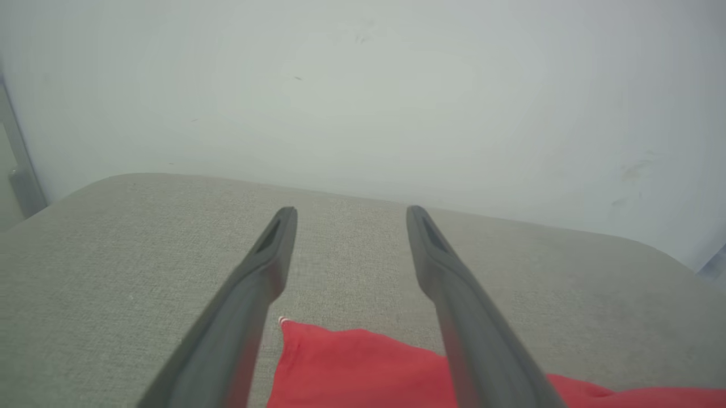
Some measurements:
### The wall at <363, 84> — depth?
56.7 centimetres from the camera.

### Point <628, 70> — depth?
56.6 centimetres from the camera.

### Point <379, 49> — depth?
53.8 centimetres from the camera.

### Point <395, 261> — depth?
34.4 centimetres from the camera.

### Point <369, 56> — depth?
54.4 centimetres from the camera.

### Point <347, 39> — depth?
53.0 centimetres from the camera.

